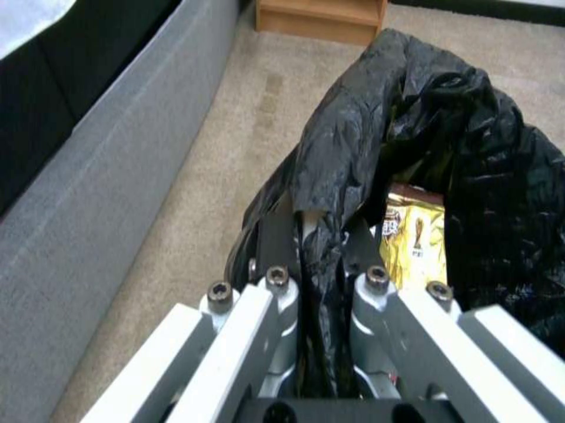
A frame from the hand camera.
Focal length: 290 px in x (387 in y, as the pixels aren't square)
**Distance from camera to the point at (289, 268): does it exceed 4.1cm? Reply YES or NO.**
YES

**How far is the point at (20, 27) from me, looking through this camera? A rough figure will do. Answer in a sentence.**
The camera is 20cm from the point at (20, 27).

**Okay, the point at (360, 173) versus the point at (464, 103): which one's closer to the camera? Tell me briefly.**
The point at (360, 173).

